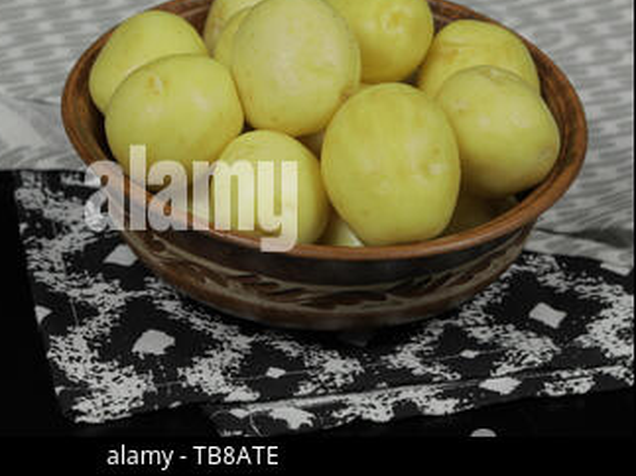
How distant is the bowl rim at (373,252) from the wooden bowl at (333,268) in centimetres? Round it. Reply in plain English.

Best guess: 2 centimetres.

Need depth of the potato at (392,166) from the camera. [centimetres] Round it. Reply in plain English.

The potato at (392,166) sits about 75 centimetres away.

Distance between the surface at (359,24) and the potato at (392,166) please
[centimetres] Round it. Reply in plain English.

roughly 11 centimetres

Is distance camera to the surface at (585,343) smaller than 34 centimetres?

Nope.

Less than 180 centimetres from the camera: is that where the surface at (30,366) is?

Yep.

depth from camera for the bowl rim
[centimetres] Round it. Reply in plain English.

Estimated at 75 centimetres.

